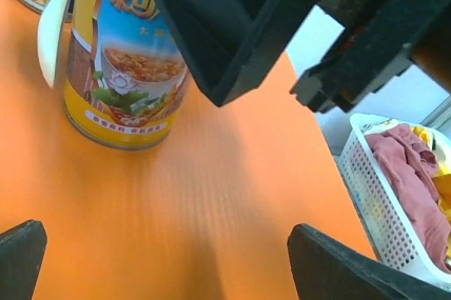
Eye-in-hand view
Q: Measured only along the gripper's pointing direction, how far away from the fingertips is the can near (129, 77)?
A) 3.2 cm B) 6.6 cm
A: B
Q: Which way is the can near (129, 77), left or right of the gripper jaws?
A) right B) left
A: B
